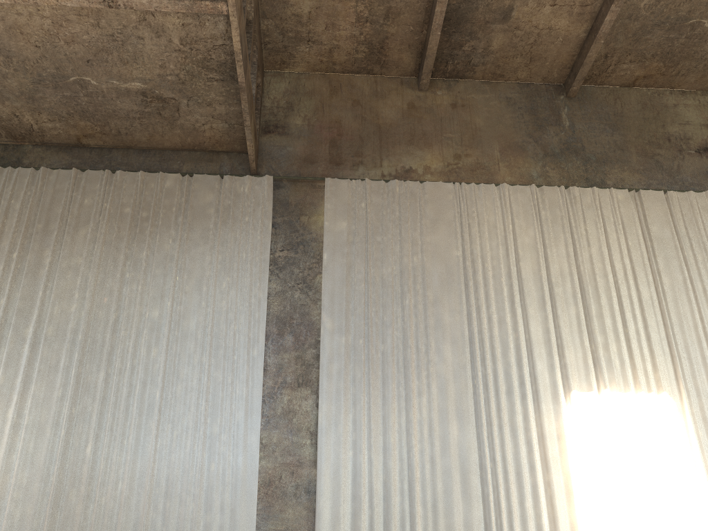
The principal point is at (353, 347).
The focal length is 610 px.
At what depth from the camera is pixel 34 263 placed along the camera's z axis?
10428 mm

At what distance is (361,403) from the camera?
9755 millimetres

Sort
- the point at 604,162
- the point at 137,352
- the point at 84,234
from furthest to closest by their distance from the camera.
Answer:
the point at 604,162 > the point at 84,234 > the point at 137,352

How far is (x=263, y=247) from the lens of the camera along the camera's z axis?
10.9 meters

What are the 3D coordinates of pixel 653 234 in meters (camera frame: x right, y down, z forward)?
(5.70, -2.15, 11.55)

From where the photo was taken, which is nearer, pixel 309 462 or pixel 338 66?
pixel 309 462

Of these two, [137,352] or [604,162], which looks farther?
[604,162]

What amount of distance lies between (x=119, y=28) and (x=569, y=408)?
9316 millimetres

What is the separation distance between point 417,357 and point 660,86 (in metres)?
8.67

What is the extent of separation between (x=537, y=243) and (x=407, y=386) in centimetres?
382

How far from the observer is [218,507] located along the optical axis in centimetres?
902

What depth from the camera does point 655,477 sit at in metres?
9.68

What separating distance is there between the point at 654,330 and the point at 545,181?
3.62 metres

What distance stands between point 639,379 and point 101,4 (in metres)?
10.0

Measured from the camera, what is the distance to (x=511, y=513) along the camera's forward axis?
9.24m

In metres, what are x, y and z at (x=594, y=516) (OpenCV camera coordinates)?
(3.67, 2.57, 9.28)

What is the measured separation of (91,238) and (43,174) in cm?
170

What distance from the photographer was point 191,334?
1009 cm

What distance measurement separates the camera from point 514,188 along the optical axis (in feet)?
38.6

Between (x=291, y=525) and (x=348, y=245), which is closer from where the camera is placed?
(x=291, y=525)

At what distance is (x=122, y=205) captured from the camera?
11.0 meters

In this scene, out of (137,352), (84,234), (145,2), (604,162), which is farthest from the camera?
(604,162)

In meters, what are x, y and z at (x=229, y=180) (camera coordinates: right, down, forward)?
(-2.34, -3.12, 11.37)
